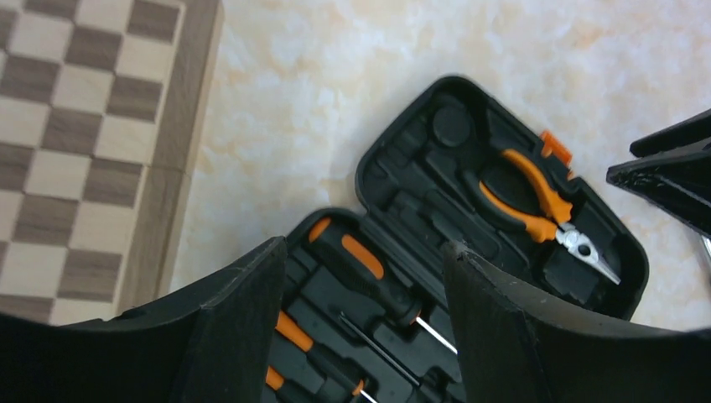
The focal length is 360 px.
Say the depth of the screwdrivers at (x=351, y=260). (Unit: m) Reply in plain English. The scene depth at the screwdrivers at (x=351, y=260) is 0.260 metres.
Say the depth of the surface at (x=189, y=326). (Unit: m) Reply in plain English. The scene depth at the surface at (x=189, y=326) is 0.069 metres.
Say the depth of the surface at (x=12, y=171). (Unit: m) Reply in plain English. The scene depth at the surface at (x=12, y=171) is 0.218 metres.
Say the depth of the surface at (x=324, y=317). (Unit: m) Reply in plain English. The scene depth at the surface at (x=324, y=317) is 0.249 metres.
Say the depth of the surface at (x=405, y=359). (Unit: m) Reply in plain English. The scene depth at the surface at (x=405, y=359) is 0.258 metres.
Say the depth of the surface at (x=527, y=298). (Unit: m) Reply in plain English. The scene depth at the surface at (x=527, y=298) is 0.086 metres.
